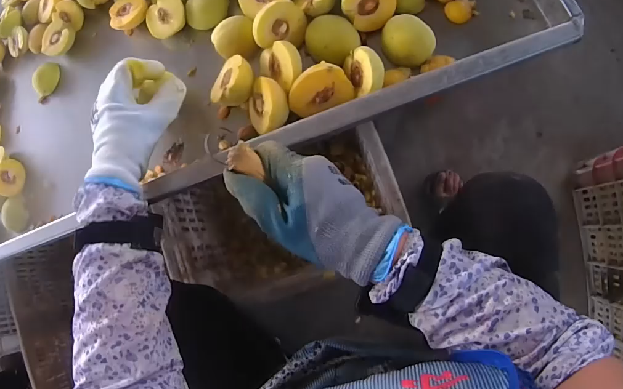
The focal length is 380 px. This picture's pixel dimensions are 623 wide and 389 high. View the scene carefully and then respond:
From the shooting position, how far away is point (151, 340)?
0.931 feet

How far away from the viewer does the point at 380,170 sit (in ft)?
1.73

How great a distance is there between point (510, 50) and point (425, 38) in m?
0.10

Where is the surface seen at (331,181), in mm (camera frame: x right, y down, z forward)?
(16, -10, 304)

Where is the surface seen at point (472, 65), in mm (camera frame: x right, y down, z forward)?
(161, -120, 331)

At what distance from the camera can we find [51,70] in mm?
446

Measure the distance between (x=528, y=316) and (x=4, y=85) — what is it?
2.641 feet

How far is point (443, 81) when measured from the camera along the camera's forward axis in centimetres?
33.2

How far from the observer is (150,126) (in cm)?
33.5

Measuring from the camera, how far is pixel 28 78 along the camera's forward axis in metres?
0.48

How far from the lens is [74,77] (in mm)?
455

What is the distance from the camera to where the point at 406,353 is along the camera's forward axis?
1.164 ft

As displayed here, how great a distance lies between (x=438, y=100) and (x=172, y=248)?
1.846 ft

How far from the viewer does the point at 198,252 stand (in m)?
0.62

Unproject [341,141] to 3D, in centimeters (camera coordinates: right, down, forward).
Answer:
(5.5, -9.5, 67.7)
